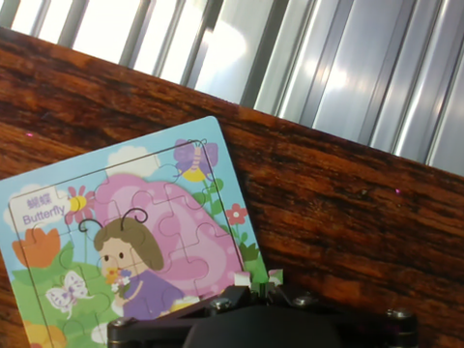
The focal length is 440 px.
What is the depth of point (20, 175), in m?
0.262
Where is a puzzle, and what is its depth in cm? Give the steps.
Pixel: (125, 233)
Edges: (8, 276), (243, 202)
Apparent size = √((243 − 8)² + (276 − 202)²) = 246 px
True size ≈ 14.5 cm
Distance = focal length × true size / apparent size = 440 × 14.5 / 246 = 25.9 cm
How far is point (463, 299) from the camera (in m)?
0.277
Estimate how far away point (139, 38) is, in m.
0.275
